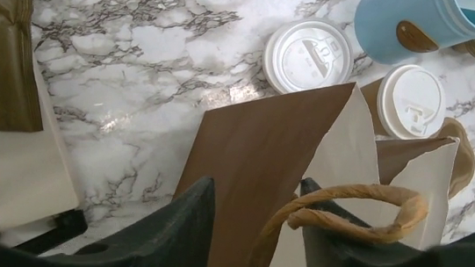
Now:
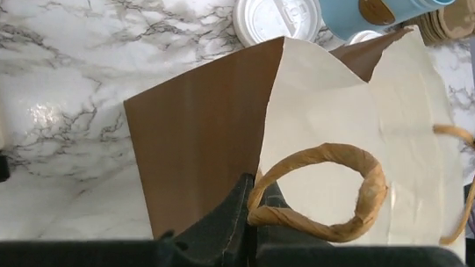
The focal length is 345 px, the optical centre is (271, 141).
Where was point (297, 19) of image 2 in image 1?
[328, 59]
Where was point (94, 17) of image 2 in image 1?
[129, 85]
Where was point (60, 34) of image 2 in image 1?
[100, 107]
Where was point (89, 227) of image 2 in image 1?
out of view
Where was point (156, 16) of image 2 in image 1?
[186, 74]
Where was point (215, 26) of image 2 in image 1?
[245, 74]
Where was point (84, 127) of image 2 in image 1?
[128, 191]
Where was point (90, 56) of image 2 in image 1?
[128, 123]
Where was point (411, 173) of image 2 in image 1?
out of view
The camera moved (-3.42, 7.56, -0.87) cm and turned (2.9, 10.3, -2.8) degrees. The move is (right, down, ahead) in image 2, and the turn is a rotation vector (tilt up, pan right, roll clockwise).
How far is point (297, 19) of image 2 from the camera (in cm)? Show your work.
Match in image 1: (328, 59)
Lens distortion: small
Corrected for the turn = (328, 59) rotated by (-2.9, -10.3, 2.8) degrees = (269, 80)
Parallax in y = 80 - 19 = 61 px
Pixels from centre = 80 - 141 = -61 px
Depth = (focal length × move down - pixels from centre × move ahead) / parallax = (345 × 7.56 - (-61) × (-0.87)) / 61 = (2608.2 - 53.07) / 61 = 2555.13 / 61 = 41.9 cm
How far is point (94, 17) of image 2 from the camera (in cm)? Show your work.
Match in image 1: (129, 85)
Lens distortion: small
Corrected for the turn = (129, 85) rotated by (-2.9, -10.3, 2.8) degrees = (54, 89)
Parallax in y = 89 - 17 = 72 px
Pixels from centre = 89 - 141 = -52 px
Depth = (focal length × move down - pixels from centre × move ahead) / parallax = (345 × 7.56 - (-52) × (-0.87)) / 72 = (2608.2 - 45.24) / 72 = 2562.96 / 72 = 35.6 cm
